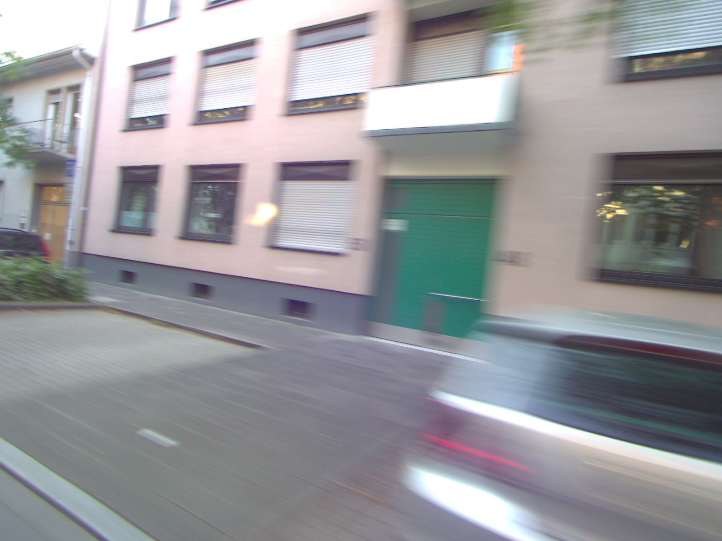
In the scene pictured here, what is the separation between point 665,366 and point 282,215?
931 centimetres

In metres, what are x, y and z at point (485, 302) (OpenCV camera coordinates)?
(2.27, 0.57, 8.27)

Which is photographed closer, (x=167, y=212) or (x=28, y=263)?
(x=28, y=263)

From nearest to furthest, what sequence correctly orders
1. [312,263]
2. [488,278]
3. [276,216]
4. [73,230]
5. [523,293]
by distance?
[523,293] < [488,278] < [312,263] < [276,216] < [73,230]

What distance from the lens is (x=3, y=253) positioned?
9128 mm

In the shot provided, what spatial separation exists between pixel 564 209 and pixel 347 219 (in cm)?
417

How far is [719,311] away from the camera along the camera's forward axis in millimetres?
6445

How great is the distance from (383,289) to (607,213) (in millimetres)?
4423

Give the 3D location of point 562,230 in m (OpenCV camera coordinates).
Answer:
(3.26, -0.63, 7.44)

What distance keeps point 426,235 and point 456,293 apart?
49.6 inches

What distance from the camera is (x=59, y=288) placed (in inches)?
371

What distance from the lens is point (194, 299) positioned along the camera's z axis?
1156 centimetres

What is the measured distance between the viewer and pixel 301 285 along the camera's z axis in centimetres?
988

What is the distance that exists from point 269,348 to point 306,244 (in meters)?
3.35

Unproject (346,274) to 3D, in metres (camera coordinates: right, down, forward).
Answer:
(-0.31, 0.09, 9.34)

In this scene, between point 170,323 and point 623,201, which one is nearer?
point 623,201

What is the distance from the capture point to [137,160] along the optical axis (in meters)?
13.0

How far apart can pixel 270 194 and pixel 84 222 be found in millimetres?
7682

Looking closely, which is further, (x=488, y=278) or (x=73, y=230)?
(x=73, y=230)

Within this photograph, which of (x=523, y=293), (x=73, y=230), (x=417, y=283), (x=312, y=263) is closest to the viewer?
(x=523, y=293)

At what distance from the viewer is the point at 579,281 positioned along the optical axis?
728cm

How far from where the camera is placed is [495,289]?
309 inches

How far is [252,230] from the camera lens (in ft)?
34.9
